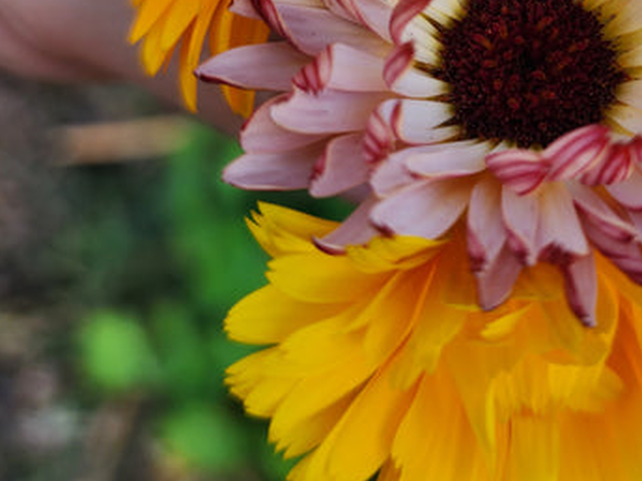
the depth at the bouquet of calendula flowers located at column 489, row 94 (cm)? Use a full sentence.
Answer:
The bouquet of calendula flowers located at column 489, row 94 has a depth from the camera of 16.9 centimeters.
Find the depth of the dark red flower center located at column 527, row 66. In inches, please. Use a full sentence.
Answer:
From where the picture was taken, the dark red flower center located at column 527, row 66 is about 6.7 inches away.
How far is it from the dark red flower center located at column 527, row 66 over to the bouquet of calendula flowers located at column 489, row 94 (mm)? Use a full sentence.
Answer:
Between the dark red flower center located at column 527, row 66 and the bouquet of calendula flowers located at column 489, row 94, the distance is 5 millimeters.
